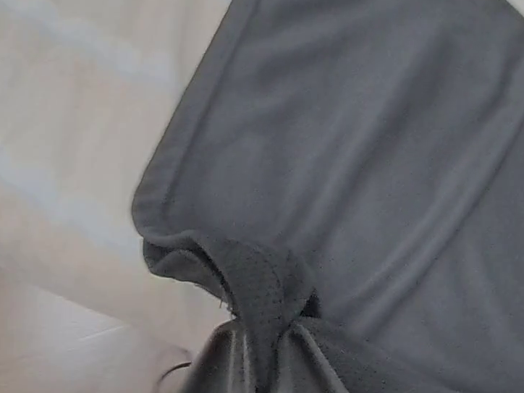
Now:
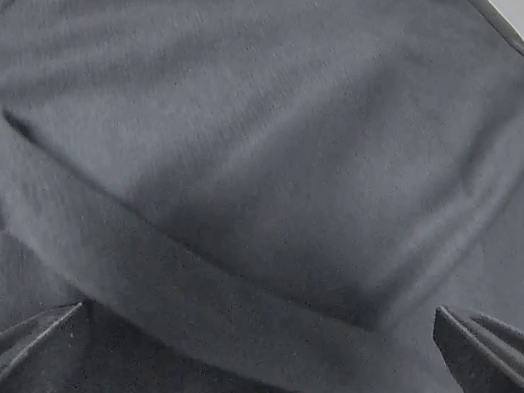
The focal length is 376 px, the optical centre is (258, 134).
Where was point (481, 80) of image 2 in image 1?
[496, 38]
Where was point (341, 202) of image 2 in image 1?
[442, 112]
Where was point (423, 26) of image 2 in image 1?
[454, 9]
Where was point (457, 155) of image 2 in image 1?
[493, 83]
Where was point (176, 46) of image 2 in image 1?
[341, 37]
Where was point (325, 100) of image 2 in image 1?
[418, 58]
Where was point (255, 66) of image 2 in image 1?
[380, 44]
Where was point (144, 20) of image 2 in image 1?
[320, 24]
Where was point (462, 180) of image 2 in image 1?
[500, 98]
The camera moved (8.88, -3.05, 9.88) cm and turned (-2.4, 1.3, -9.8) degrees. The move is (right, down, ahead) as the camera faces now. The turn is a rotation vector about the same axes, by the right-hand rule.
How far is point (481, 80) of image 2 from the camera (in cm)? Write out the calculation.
In image 1: (496, 38)
Lens distortion: too large to triangulate
Depth by eye: about 20.5 cm
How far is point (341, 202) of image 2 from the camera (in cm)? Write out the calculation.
In image 1: (442, 112)
Lens distortion: too large to triangulate
Depth by eye: about 14.4 cm
